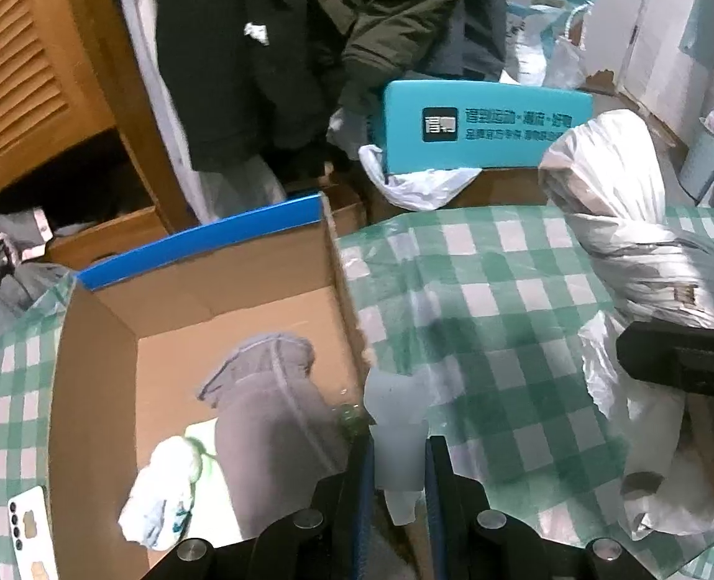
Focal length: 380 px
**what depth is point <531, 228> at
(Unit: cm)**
From the look of it, point <531, 228> is 37.7 cm from the camera.

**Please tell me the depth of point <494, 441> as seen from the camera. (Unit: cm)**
In camera coordinates, point <494, 441> has a depth of 25.5 cm.

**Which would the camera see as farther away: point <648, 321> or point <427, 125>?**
Measured from the camera, the farther of point <648, 321> and point <427, 125> is point <427, 125>.

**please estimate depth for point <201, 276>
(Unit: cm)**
The camera depth at point <201, 276> is 30.5 cm.

